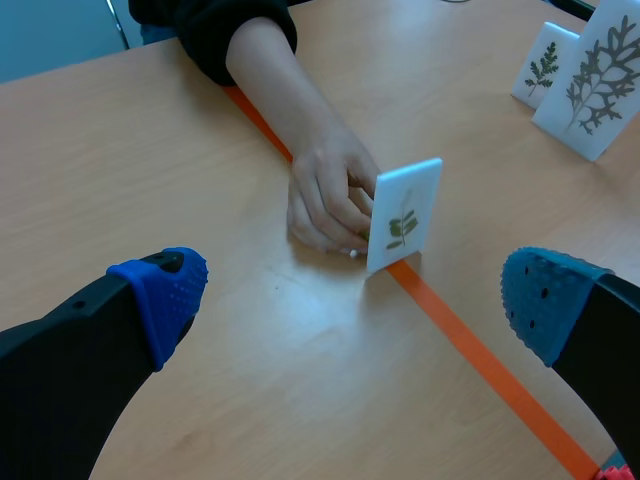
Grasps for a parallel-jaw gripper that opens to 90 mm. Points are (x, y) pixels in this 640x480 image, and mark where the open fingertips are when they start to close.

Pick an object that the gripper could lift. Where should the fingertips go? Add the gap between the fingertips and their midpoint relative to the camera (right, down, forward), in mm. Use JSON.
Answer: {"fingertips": [[358, 218], [447, 182]], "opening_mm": 82, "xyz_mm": [62, -37, 301]}

